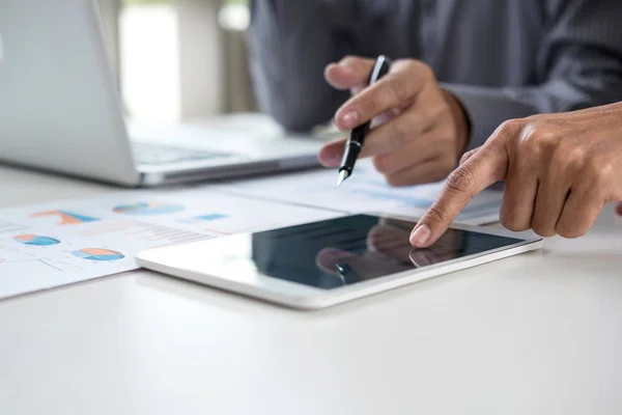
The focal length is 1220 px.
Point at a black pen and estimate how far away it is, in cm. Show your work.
Pixel: (362, 129)
Opposite edges: (340, 185), (384, 56)
Span in pixels = √((384 − 340)² + (185 − 56)²) = 136 px
Actual span ≈ 11.5 cm
Distance = focal length × actual span ÷ span in pixels = 1220 × 11.5 ÷ 136 = 103.2 cm
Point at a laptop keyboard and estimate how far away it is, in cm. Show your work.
Pixel: (170, 155)
Opposite edges: (134, 153), (229, 156)
Span in pixels = √((229 − 134)² + (156 − 153)²) = 95 px
Actual span ≈ 9.5 cm
Distance = focal length × actual span ÷ span in pixels = 1220 × 9.5 ÷ 95 = 122.0 cm
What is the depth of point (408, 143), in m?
1.104
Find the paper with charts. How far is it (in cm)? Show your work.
Pixel: (364, 195)
Opposite edges: (223, 187), (499, 208)
Span in pixels = √((499 − 223)² + (208 − 187)²) = 277 px
Actual span ≈ 24.5 cm
Distance = focal length × actual span ÷ span in pixels = 1220 × 24.5 ÷ 277 = 107.9 cm
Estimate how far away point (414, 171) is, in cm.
110.6
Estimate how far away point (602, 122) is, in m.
0.916
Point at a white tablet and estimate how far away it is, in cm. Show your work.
Pixel: (330, 258)
Opposite edges: (140, 265), (541, 243)
Span in pixels = √((541 − 140)² + (265 − 243)²) = 402 px
Actual span ≈ 26.8 cm
Distance = focal length × actual span ÷ span in pixels = 1220 × 26.8 ÷ 402 = 81.3 cm
